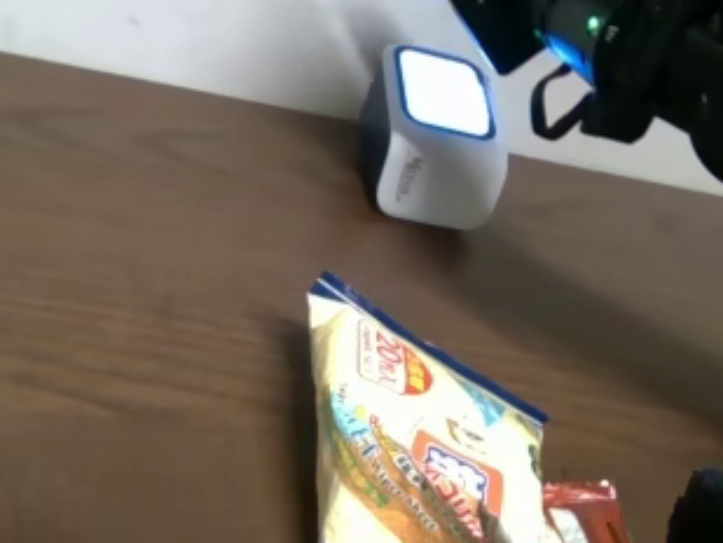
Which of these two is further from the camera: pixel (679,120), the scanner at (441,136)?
Looks like the scanner at (441,136).
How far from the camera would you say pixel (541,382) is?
0.429 m or so.
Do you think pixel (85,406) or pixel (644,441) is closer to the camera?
That's pixel (85,406).
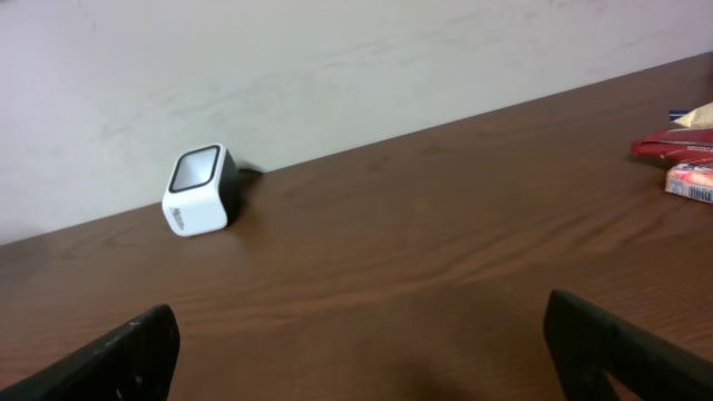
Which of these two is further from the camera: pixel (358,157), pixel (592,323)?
Looks like pixel (358,157).
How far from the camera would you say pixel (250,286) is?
0.378 m or so.
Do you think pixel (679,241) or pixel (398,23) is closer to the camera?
That's pixel (679,241).
